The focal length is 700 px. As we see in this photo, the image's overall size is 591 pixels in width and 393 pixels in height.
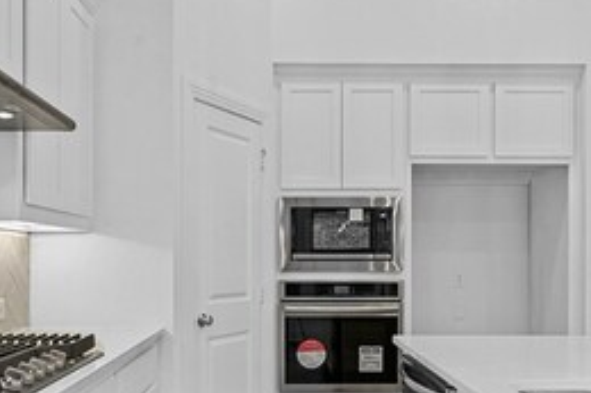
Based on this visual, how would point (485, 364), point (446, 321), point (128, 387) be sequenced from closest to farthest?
point (485, 364) → point (128, 387) → point (446, 321)

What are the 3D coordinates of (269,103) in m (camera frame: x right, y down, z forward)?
(-0.16, -0.54, 4.25)

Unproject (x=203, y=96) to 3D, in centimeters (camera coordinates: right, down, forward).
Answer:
(-47, -49, 360)

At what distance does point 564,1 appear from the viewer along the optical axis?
4.50m

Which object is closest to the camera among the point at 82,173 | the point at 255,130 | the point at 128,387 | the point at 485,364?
the point at 485,364

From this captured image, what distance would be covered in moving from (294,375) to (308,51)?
1.97 meters

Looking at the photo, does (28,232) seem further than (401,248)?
No

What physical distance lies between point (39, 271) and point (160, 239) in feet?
1.95

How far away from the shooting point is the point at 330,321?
4.15 metres

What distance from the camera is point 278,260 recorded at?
4.18 meters

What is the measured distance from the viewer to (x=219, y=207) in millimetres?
3673

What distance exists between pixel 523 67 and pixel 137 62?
2.42 m

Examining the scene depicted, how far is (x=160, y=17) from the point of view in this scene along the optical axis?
3.41 meters

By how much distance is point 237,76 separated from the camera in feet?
13.0

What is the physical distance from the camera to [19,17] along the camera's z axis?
2376 millimetres

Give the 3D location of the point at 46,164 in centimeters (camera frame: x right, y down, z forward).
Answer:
(-94, -11, 264)

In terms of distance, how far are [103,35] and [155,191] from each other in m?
0.79

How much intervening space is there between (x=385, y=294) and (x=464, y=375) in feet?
7.86

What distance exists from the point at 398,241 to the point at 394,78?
1033mm

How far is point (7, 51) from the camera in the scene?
2252 millimetres

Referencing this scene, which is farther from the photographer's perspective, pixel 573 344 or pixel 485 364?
pixel 573 344

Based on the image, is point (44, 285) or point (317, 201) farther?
point (317, 201)

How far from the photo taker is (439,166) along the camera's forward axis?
4.76 meters
